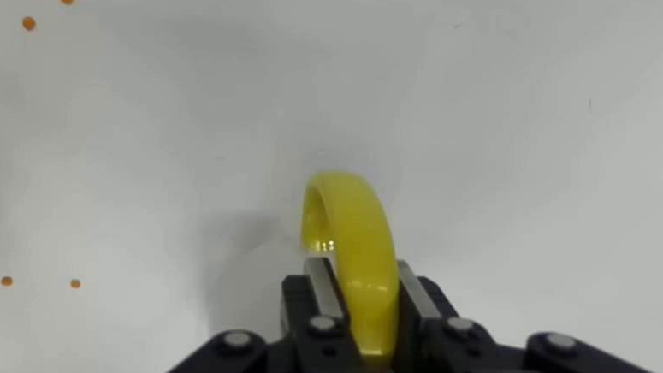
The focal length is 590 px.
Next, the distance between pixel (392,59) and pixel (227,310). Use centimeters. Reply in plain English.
That's roughly 12cm.
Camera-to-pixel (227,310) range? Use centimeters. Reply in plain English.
The depth is 25cm.
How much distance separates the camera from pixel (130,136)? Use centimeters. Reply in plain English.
Depth: 22cm.
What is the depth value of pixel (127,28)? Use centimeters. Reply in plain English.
Around 20cm.
